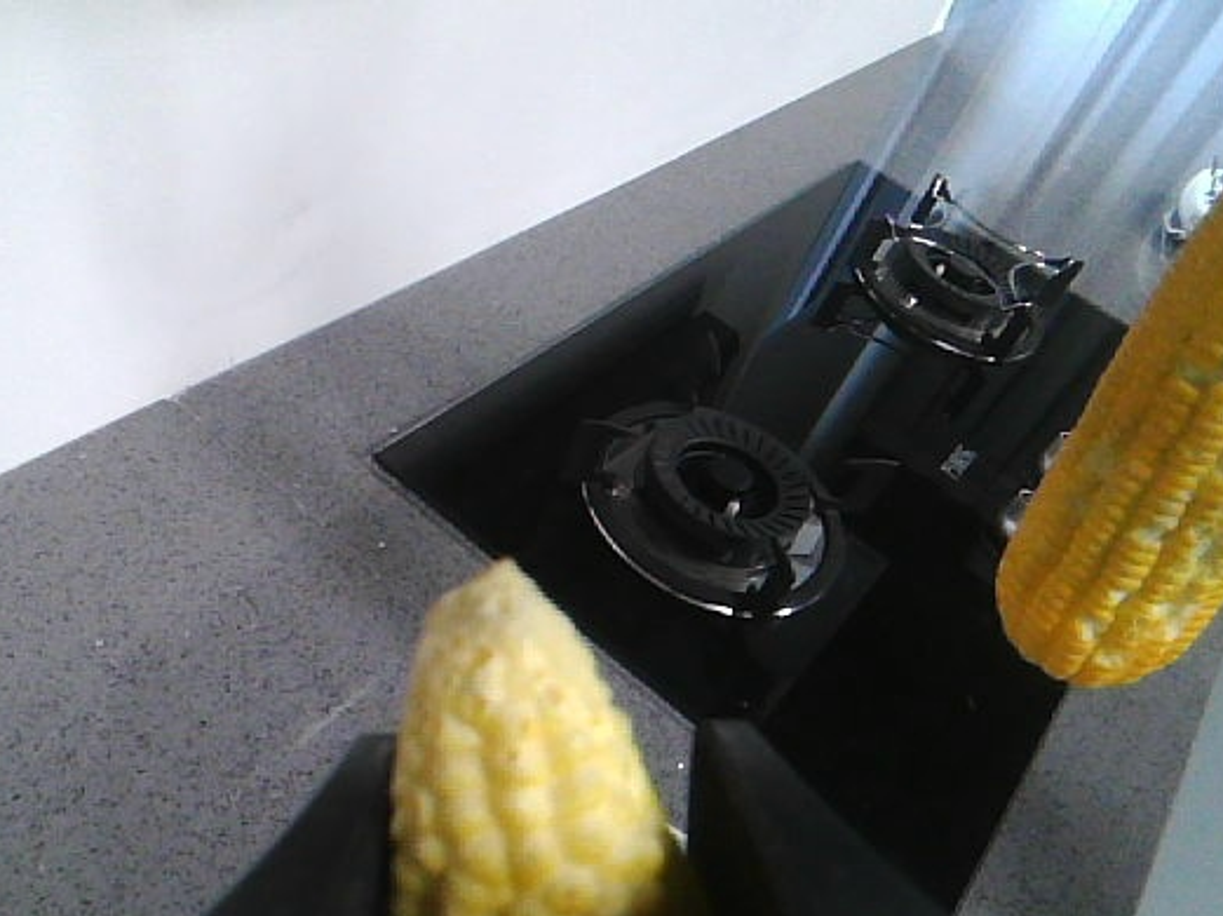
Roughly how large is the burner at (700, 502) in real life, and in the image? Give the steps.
True size ≈ 16.4 cm
Edges: (599, 445), (830, 577)
Size in pixels = √((830 - 599)² + (577 - 445)²) = 266 px
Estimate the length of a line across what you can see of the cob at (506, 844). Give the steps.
True size ≈ 2.3 cm
Edges: (393, 844), (674, 844)
Size in pixels = 674 - 393 = 281 px
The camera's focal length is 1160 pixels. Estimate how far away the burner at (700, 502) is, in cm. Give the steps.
Distance from the camera = focal length × true size / size in pixels = 1160 × 16.4 / 266 = 71.5 cm
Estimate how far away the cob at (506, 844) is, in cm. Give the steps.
Distance from the camera = focal length × true size / size in pixels = 1160 × 2.3 / 281 = 9.5 cm
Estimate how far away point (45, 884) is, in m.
0.47
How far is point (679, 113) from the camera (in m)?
1.01
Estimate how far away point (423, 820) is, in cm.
9.6
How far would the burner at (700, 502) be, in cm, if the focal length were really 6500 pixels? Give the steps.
Distance from the camera = focal length × true size / size in pixels = 6500 × 16.4 / 266 = 400.8 cm
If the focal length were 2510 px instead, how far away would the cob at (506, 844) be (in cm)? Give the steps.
Distance from the camera = focal length × true size / size in pixels = 2510 × 2.3 / 281 = 20.5 cm
